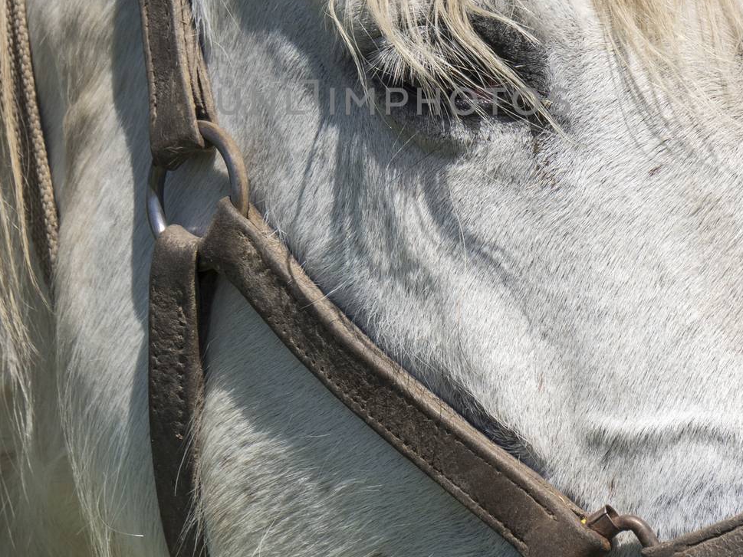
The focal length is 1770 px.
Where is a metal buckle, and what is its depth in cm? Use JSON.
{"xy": [231, 168], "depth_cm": 75.2}
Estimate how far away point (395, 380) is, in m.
0.711
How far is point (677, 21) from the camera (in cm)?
70.6
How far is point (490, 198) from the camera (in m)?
0.702
